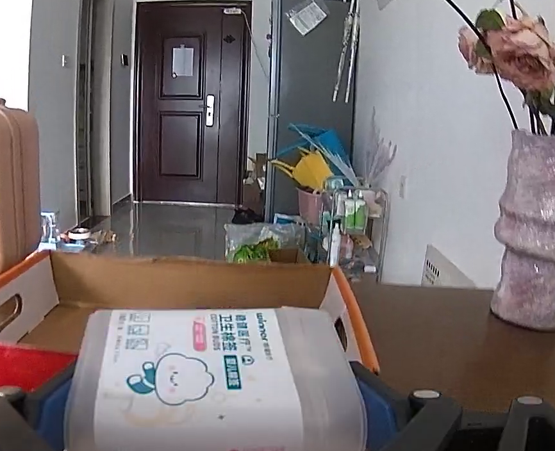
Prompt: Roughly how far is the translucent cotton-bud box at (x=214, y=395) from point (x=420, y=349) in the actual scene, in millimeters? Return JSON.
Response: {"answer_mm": 420}

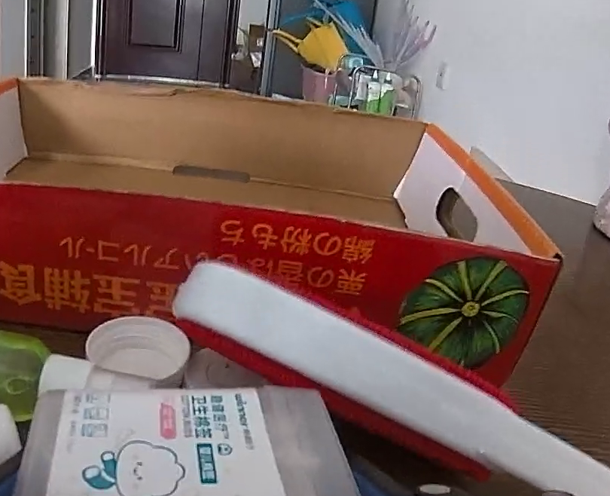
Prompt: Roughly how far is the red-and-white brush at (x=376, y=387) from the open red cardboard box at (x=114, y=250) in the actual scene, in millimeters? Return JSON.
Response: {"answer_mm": 114}

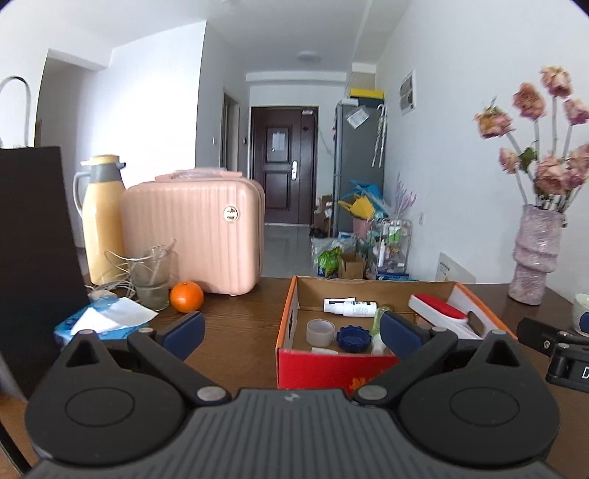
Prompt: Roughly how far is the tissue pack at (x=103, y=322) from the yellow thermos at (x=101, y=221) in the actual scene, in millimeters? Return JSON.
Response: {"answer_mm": 345}

